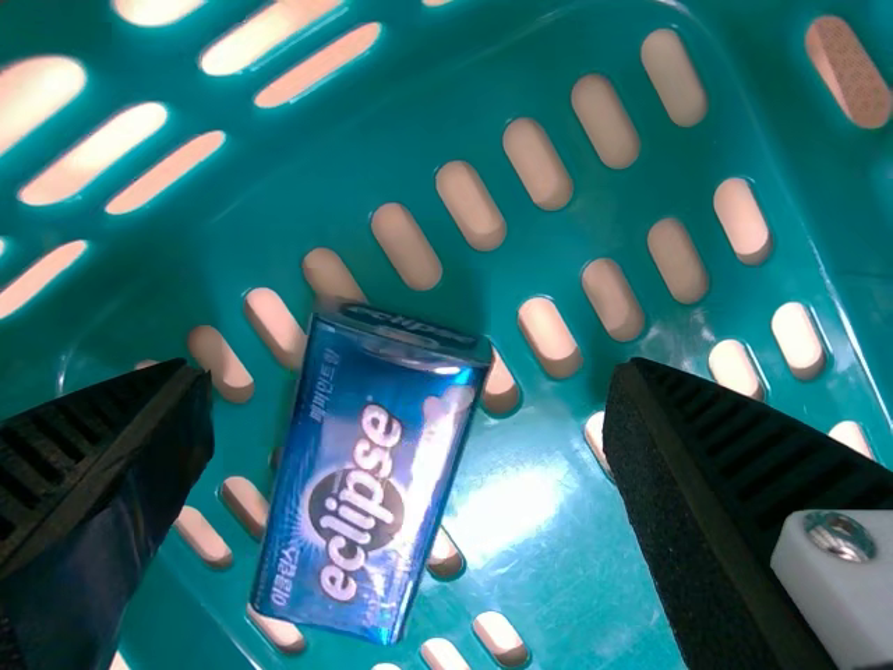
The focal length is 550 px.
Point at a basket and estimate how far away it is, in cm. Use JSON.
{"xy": [593, 184], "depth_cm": 12.9}
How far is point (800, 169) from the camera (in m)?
0.127
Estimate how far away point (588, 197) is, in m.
0.130
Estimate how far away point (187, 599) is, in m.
0.151
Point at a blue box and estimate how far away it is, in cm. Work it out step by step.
Location: (339, 517)
Edges: (320, 626), (407, 318)
Size in pixels = √((407 - 320)² + (626 - 318)²) = 320 px
True size ≈ 7.7 cm
Depth = focal length × true size / size in pixels = 550 × 7.7 / 320 = 13.2 cm
